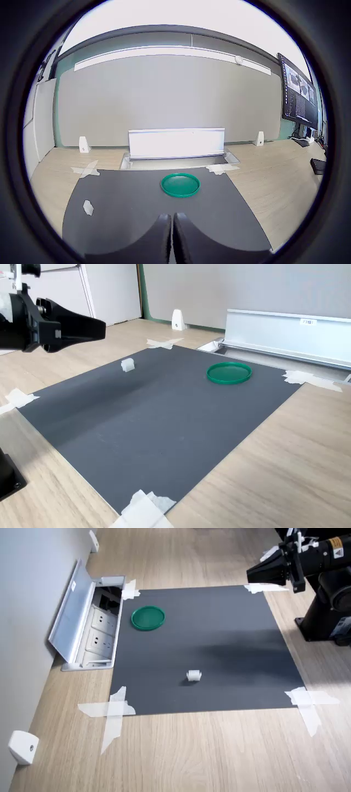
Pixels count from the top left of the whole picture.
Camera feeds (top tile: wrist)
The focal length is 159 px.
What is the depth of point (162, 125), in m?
0.493
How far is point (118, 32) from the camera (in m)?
0.341
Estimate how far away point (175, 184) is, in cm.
34.0
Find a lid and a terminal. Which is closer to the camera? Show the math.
Lid: pixel (179, 184), depth ≈ 33.8 cm
Terminal: pixel (87, 207), depth ≈ 20.3 cm
Compare the depths: 20.3 < 33.8
Answer: terminal
